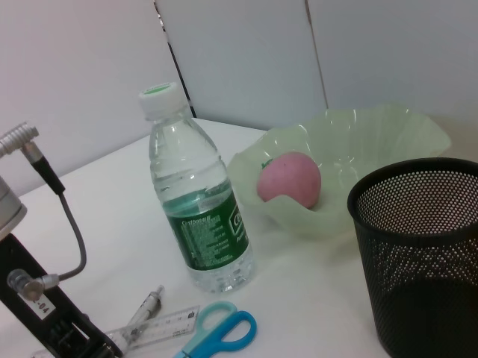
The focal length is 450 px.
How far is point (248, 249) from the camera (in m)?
0.388
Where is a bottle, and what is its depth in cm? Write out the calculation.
Position in the image: (196, 195)
Endpoints: (159, 86), (227, 290)
Apparent span = √((227 − 159)² + (290 − 86)²) = 215 px
Actual span ≈ 17.8 cm
Distance = focal length × actual span ÷ apparent span = 450 × 17.8 ÷ 215 = 37.3 cm
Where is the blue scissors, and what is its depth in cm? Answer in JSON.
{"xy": [218, 333], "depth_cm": 34.1}
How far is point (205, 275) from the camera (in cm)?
37.9
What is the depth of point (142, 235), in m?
0.519
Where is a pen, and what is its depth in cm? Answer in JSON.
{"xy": [143, 310], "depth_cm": 38.1}
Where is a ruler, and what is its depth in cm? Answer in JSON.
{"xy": [160, 327], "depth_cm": 37.1}
